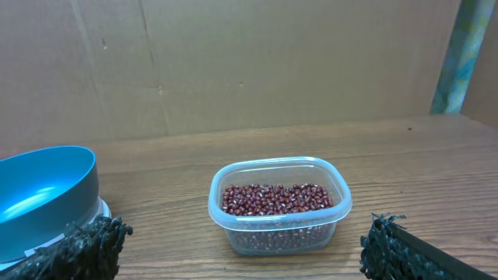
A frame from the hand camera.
[INFO] the blue bowl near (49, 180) L-R distance from jaws: left: 29.3 cm
[INFO] camera range to the blue bowl: 36.9 cm
